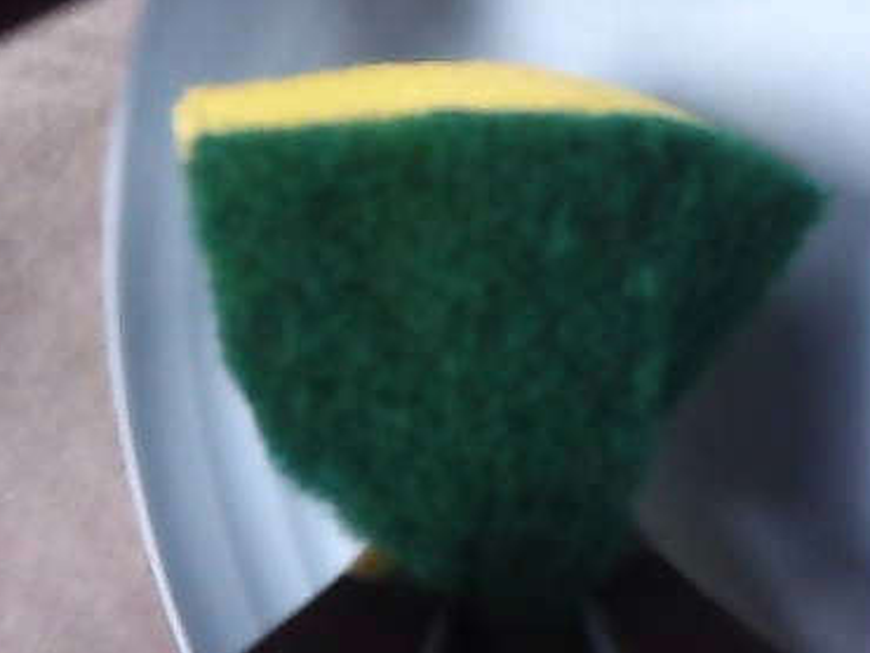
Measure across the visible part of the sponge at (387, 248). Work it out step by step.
Physical span: about 4.8 cm
Edge pixels: (176, 127), (663, 407)
Span in pixels = sqrt((663 - 176)^2 + (407 - 127)^2) = 562 px
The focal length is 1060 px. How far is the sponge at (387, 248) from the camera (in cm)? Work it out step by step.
Distance = focal length * physical span / span in pixels = 1060 * 4.8 / 562 = 9.1 cm
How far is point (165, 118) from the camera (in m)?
0.187
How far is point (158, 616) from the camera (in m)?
0.277
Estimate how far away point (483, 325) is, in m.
0.086
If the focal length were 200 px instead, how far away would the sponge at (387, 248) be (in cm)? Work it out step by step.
Distance = focal length * physical span / span in pixels = 200 * 4.8 / 562 = 1.7 cm
